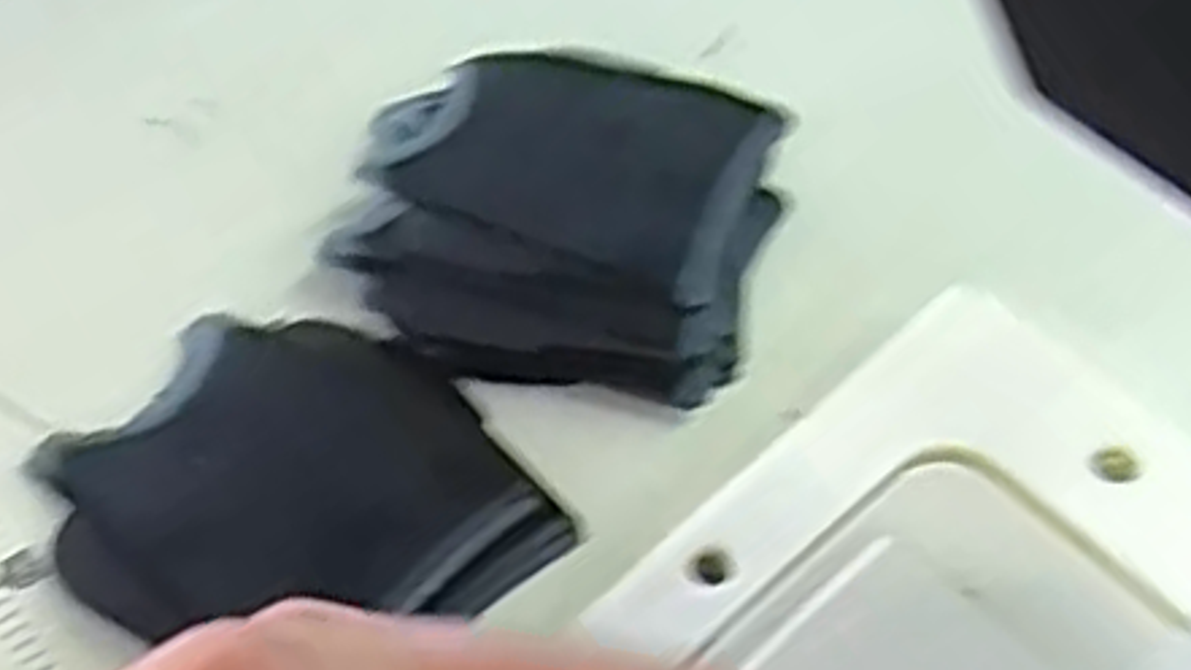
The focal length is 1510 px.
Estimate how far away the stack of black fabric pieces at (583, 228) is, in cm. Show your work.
Edge pixels: (320, 251), (740, 358)
Actual size ~ 13.9 cm
Size in the image = sqrt((740 - 320)**2 + (358 - 251)**2) = 433 px
Distance from the camera = focal length * actual size / size in the image = 1510 * 13.9 / 433 = 48.5 cm
